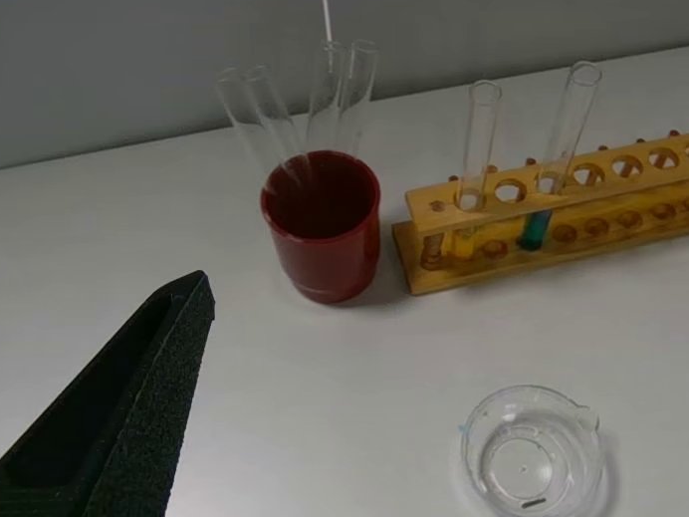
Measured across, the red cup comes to eight centimetres.
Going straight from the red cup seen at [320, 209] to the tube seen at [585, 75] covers twenty-two centimetres.
